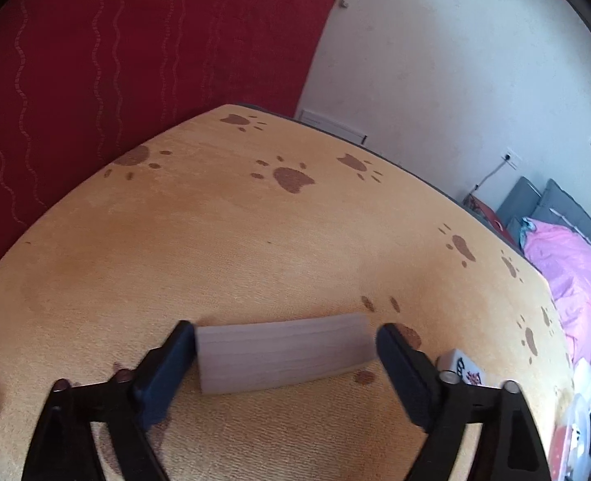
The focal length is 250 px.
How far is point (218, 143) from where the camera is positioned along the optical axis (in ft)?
0.80

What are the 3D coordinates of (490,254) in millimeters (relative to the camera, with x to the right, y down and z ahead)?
(284, 15, 283)

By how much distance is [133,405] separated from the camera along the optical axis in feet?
0.16

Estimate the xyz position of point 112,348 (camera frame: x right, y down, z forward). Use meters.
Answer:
(-0.087, 0.050, 0.088)

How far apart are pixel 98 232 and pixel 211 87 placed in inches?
12.08

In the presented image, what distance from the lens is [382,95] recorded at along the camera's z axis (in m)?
1.19

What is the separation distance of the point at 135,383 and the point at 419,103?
157.5 centimetres

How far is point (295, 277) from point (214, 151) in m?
0.16

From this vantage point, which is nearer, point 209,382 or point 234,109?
point 209,382

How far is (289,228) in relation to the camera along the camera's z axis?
0.18m

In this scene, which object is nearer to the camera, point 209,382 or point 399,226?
point 209,382

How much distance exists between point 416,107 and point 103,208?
4.988 ft

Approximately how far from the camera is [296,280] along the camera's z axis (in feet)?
0.50

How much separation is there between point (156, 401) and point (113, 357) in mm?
51

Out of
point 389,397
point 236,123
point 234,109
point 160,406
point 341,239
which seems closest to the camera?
point 160,406

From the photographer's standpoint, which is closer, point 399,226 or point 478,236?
point 399,226

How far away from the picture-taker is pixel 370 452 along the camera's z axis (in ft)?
0.29

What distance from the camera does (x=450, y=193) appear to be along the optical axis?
140.6cm

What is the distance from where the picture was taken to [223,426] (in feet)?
0.28

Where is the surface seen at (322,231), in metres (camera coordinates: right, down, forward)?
(0.021, -0.007, 0.192)

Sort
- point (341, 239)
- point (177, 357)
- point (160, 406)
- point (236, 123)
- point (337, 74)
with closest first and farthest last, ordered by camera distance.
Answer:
point (160, 406) → point (177, 357) → point (341, 239) → point (236, 123) → point (337, 74)

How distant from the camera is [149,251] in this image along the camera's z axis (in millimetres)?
133

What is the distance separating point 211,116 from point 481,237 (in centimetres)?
42.5
